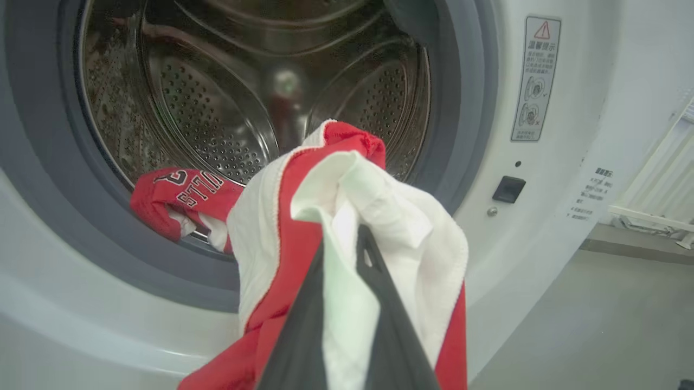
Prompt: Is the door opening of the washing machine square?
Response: No, it's round.

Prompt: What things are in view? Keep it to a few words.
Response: Washing machine, red and white clothing, black gripper, warning label

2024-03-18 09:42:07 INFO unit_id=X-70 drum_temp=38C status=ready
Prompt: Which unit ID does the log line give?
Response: The log line gives the unit ID as X-70.

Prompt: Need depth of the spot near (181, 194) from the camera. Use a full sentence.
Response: Seen from the camera, the spot near (181, 194) lies at a depth of 24.2 cm.

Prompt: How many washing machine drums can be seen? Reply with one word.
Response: One

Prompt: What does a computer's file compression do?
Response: It makes files take up less storage space by encoding their data more efficiently.

